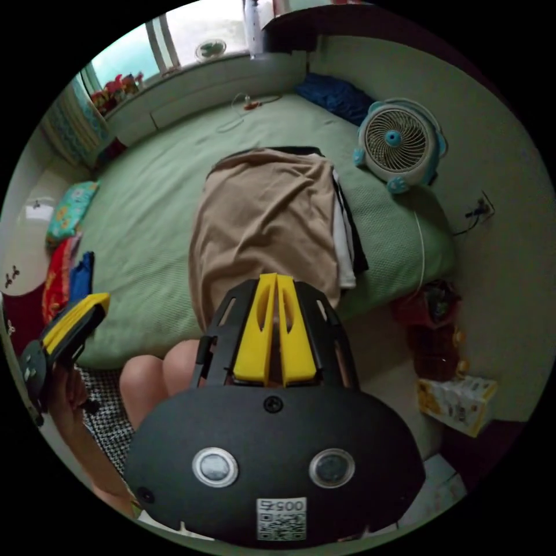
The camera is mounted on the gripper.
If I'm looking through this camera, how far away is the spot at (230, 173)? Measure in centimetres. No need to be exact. Its depth is about 27 centimetres.
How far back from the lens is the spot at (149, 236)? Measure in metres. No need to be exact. Roughly 0.45 metres.
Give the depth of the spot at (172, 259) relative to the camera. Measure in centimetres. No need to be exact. I'd say 42 centimetres.
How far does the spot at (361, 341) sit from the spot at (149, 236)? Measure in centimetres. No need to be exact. They're about 116 centimetres apart.
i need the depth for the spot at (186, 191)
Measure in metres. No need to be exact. 0.48 metres, roughly.
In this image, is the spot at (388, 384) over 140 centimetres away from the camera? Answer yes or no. No.
